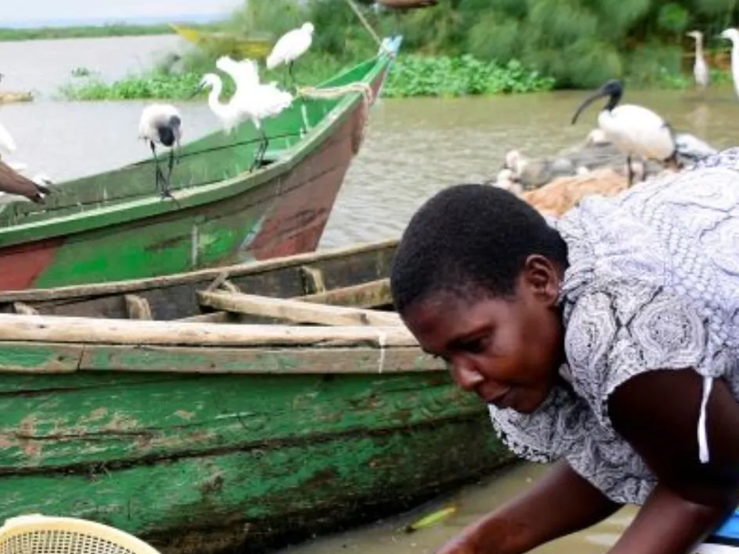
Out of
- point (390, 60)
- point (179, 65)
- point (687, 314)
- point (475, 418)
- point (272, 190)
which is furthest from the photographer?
point (179, 65)

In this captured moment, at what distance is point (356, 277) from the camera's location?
21.1 ft

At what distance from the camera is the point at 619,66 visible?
71.9 feet

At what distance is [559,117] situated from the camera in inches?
698

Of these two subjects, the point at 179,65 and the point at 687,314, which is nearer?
the point at 687,314

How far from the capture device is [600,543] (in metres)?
4.38

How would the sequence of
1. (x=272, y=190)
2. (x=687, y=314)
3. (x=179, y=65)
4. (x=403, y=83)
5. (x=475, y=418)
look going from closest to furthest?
1. (x=687, y=314)
2. (x=475, y=418)
3. (x=272, y=190)
4. (x=403, y=83)
5. (x=179, y=65)

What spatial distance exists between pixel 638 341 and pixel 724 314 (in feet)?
0.56

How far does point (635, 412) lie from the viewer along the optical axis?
1.83 meters

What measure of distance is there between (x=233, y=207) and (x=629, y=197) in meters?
5.42

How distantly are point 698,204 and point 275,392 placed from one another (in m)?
2.01

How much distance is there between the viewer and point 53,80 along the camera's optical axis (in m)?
29.4

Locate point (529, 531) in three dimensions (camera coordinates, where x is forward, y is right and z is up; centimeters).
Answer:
(227, 26, -42)

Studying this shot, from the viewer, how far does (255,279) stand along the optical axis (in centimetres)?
588

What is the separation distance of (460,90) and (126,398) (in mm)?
18538

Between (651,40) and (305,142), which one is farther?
(651,40)

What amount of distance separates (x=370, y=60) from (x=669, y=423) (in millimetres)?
9374

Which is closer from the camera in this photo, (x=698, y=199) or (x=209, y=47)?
(x=698, y=199)

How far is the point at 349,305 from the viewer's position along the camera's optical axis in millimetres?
5624

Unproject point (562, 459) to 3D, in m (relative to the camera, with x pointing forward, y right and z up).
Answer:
(2.23, 0.31, -0.29)

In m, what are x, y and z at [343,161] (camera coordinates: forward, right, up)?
(8.71, -0.17, 0.73)

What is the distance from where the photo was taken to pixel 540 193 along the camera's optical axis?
284 inches

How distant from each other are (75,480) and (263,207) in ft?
14.2
